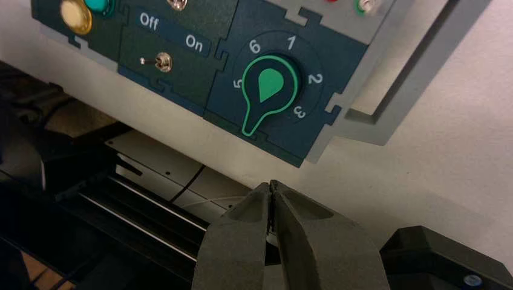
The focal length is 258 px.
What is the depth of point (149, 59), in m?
0.233
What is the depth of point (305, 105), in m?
0.202
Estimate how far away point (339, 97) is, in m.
0.191
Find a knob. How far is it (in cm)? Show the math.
Position in the image: (270, 87)
Opposite edges: (243, 95), (297, 95)
Apparent size = 297 − 243 = 54 px
True size ≈ 4.0 cm
Distance = focal length × true size ÷ apparent size = 258 × 4.0 ÷ 54 = 19.1 cm
